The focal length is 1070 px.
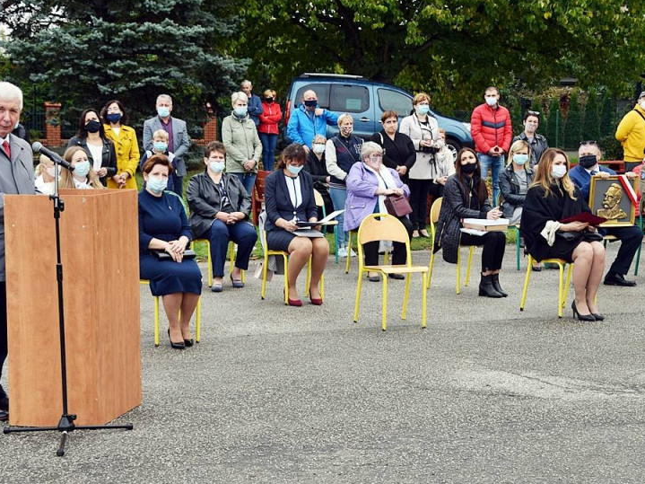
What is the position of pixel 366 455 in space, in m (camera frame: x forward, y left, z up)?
(5.75, -0.23, -1.14)

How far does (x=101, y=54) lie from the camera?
2147cm

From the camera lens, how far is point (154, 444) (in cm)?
592

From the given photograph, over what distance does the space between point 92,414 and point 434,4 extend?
21239mm

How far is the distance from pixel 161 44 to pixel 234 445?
16.5m

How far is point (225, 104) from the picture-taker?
23.4 metres

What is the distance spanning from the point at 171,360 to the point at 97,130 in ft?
17.5

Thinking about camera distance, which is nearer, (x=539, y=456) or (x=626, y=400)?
(x=539, y=456)

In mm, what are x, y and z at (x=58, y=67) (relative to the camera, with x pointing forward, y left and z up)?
(21303, 5271, 3480)

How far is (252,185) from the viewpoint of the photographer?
1477cm

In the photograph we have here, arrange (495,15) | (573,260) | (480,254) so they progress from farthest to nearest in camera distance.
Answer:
(495,15)
(480,254)
(573,260)

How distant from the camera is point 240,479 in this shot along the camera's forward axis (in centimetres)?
534

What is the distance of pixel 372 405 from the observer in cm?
683

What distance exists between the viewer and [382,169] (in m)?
12.4

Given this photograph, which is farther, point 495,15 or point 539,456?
point 495,15

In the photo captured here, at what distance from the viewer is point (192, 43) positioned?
21.8 m

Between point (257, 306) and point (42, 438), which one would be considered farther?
point (257, 306)

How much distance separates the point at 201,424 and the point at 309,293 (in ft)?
14.9

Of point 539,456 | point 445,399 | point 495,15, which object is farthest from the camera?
point 495,15

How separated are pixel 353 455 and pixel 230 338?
3450 mm

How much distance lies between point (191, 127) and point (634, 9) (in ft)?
40.8

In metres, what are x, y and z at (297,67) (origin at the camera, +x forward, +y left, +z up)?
(29.20, 0.68, 4.73)

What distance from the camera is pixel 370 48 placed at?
28.9 m
